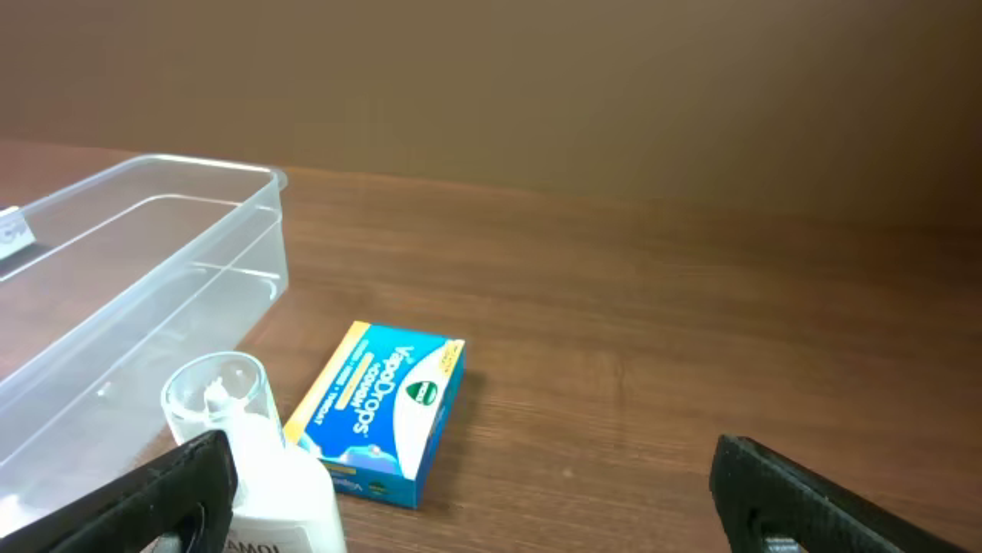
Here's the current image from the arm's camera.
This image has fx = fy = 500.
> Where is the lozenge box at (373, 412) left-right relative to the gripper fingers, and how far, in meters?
The arm's lateral step to align the jaws with the lozenge box at (373, 412) is 0.065 m to the left.
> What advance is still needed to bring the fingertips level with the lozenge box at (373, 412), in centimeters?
Ignoring sideways offset, the lozenge box at (373, 412) is ahead of the fingertips along the approach axis by 15.3 cm.
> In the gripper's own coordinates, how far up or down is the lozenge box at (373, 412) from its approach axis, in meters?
The up/down offset of the lozenge box at (373, 412) from the tool axis, in the gripper frame, is 0.117 m down.
